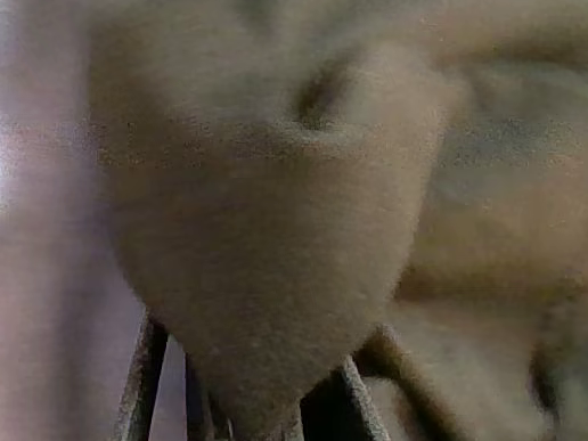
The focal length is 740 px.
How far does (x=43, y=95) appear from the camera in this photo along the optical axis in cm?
12.8

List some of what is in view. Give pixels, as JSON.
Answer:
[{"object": "garment", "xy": [254, 210]}]

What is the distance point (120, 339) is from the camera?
139mm

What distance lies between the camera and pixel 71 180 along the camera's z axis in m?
0.131

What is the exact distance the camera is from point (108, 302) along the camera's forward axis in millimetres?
137

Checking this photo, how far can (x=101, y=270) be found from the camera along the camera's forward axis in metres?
0.136

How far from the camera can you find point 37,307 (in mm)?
128
